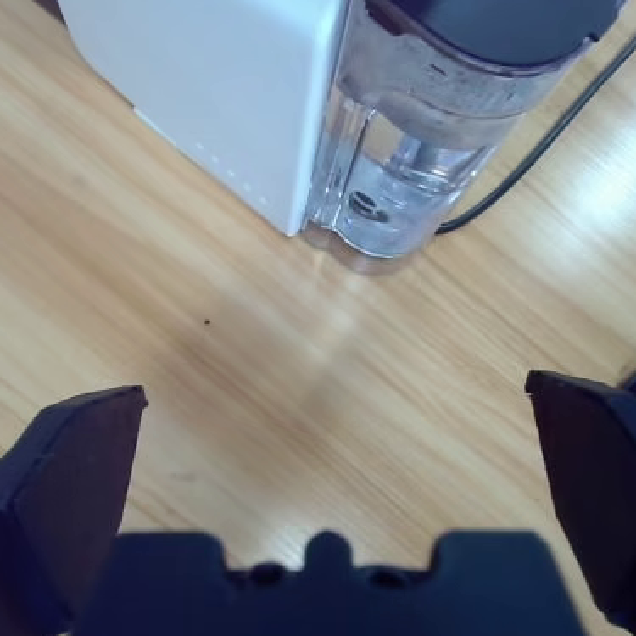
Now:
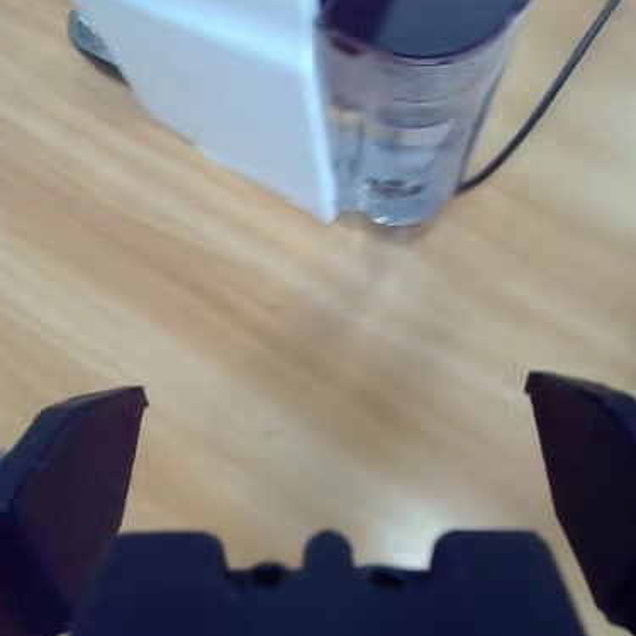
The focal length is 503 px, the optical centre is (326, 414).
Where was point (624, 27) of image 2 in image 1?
[610, 99]
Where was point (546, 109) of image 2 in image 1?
[529, 163]
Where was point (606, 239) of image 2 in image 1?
[572, 310]
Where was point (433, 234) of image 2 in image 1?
[402, 271]
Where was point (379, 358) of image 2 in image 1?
[328, 401]
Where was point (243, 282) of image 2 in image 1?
[175, 284]
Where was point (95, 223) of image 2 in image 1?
out of view
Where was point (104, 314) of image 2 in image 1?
out of view
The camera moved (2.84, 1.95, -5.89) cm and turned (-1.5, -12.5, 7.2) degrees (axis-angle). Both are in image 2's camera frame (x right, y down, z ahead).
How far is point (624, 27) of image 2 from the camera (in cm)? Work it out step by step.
Same point in image 1: (610, 99)
Lens distortion: too large to triangulate
Estimated depth ≈ 36.8 cm
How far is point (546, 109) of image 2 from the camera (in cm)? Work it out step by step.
Same point in image 1: (529, 163)
Lens distortion: small
With the camera's turn undone = (529, 163) rotated by (1.5, 12.5, -7.2) degrees = (635, 81)
Shift in x = 635 - 546 = 89 px
Pixels from centre = 635 - 326 = 309 px
Depth = (focal length * move right - pixels from centre * move ahead) / shift = (503 * 2.84 - 309 * (-5.89)) / 89 = (1428.52 - (-1820.01)) / 89 = 3248.53 / 89 = 36.5 cm
